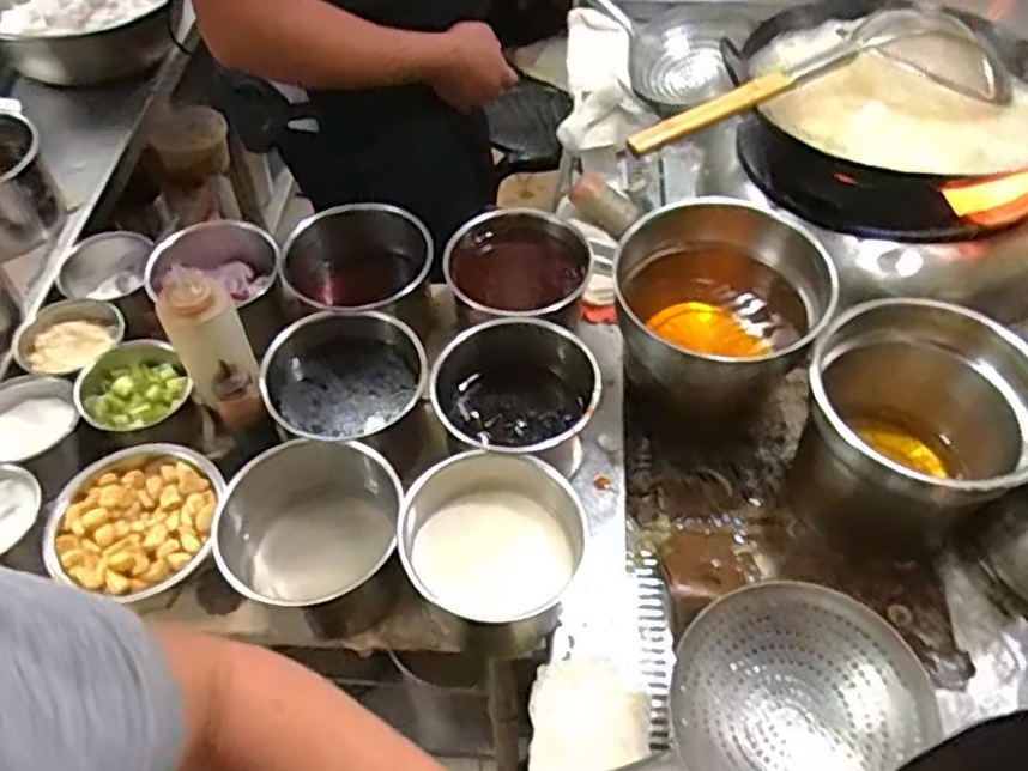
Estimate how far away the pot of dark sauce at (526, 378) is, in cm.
89.3
